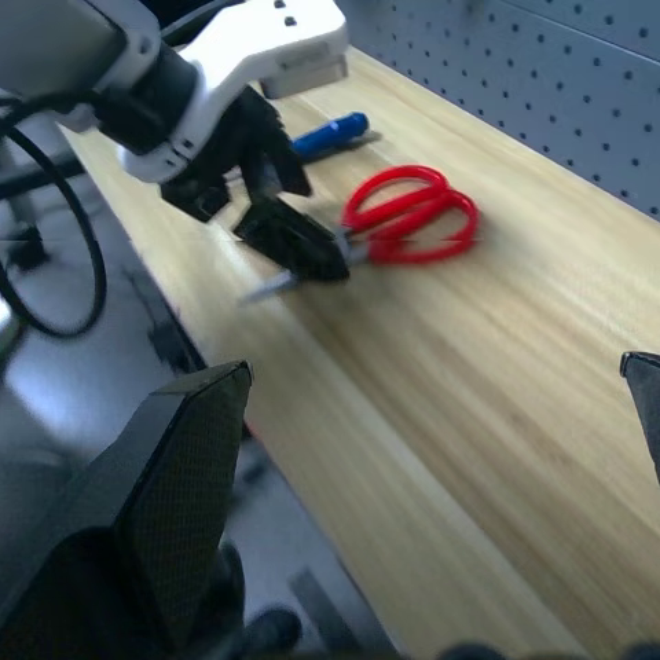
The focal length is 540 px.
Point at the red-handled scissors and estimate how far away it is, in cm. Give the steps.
Position in the image: (388, 226)
Edge pixels: (342, 215), (477, 213)
Size in pixels = √((477 - 342)² + (215 - 213)²) = 135 px
Real size ≈ 9.0 cm
Depth = focal length · real size / size in pixels = 540 · 9.0 / 135 = 36.0 cm
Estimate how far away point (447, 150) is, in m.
0.422
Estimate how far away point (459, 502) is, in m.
0.240
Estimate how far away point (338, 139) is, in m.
0.421
